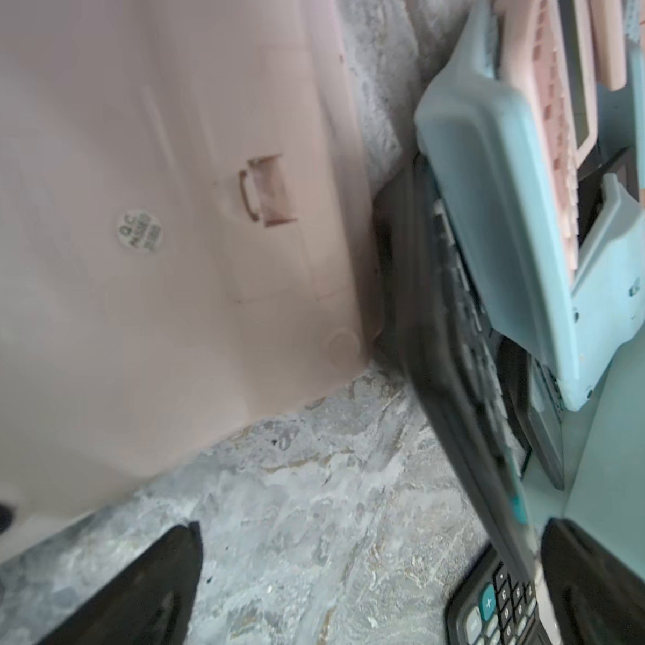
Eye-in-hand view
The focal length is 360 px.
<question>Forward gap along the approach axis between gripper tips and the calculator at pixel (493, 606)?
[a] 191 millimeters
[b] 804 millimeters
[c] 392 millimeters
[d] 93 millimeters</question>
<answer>[d] 93 millimeters</answer>
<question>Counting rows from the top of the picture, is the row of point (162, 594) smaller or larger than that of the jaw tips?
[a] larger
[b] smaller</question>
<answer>[a] larger</answer>
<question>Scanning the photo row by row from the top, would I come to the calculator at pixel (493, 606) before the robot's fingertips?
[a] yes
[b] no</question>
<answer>[b] no</answer>
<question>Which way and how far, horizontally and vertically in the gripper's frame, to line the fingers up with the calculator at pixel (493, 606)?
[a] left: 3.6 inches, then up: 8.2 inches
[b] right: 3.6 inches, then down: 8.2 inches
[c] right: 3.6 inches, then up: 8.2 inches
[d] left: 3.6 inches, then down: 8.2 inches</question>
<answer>[b] right: 3.6 inches, then down: 8.2 inches</answer>
